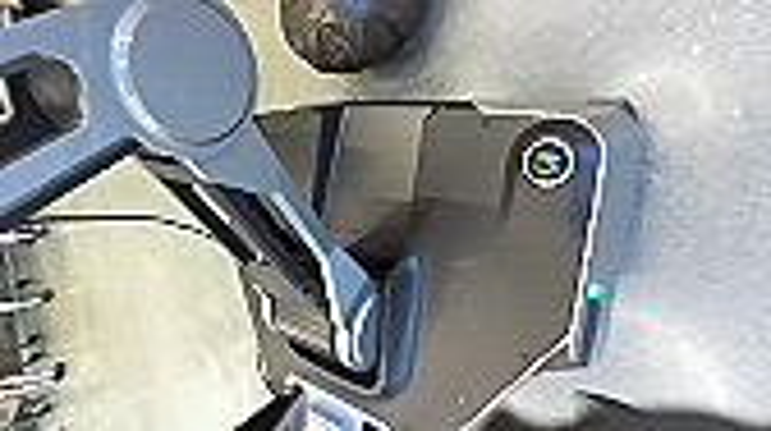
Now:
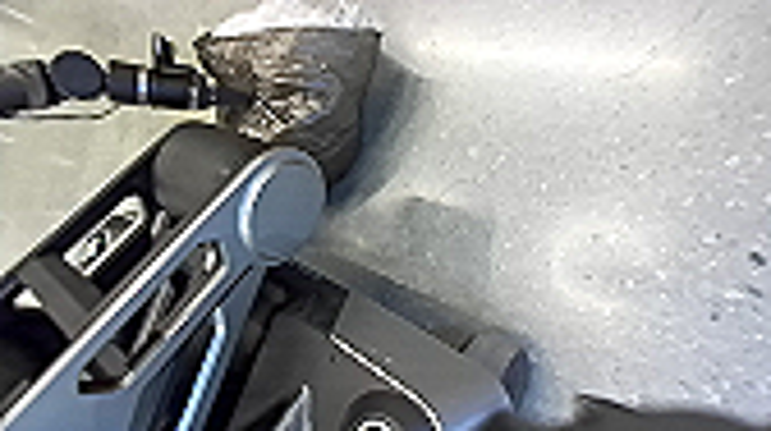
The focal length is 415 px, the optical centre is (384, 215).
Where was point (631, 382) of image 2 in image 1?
[728, 101]
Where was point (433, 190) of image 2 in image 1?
[508, 12]
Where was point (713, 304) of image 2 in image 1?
out of view
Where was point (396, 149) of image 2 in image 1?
out of view
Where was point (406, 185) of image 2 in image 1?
[480, 19]
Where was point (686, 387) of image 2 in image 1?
out of view
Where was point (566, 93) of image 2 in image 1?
out of view
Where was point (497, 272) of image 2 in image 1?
[586, 60]
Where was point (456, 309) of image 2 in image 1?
[554, 106]
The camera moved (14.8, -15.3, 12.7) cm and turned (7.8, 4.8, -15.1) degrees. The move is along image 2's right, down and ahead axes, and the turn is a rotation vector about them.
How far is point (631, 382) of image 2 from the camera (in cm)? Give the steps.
Match in image 1: (728, 101)
Lens distortion: small
With the camera's turn undone = (728, 101) rotated by (-7.8, -4.8, 15.1) degrees = (678, 246)
Disparity in y = 246 − 382 = -136 px
Pixels from centre = 246 − 215 = 31 px
Depth = (focal length × move down − pixels from centre × move ahead) / disparity = (415 × (-15.3) − 31 × 12.7) / (-136) = (-6349.5 − 393.7) / (-136) = -6743.2 / (-136) = 49.6 cm
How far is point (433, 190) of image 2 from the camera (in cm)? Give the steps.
Match in image 1: (508, 12)
Lens distortion: small
With the camera's turn undone = (508, 12) rotated by (-7.8, -4.8, 15.1) degrees = (504, 113)
Disparity in y = 113 − 190 = -77 px
Pixels from centre = 113 − 215 = -102 px
Depth = (focal length × move down − pixels from centre × move ahead) / disparity = (415 × (-15.3) − (-102) × 12.7) / (-77) = (-6349.5 − (-1295.4)) / (-77) = -5054.1 / (-77) = 65.6 cm
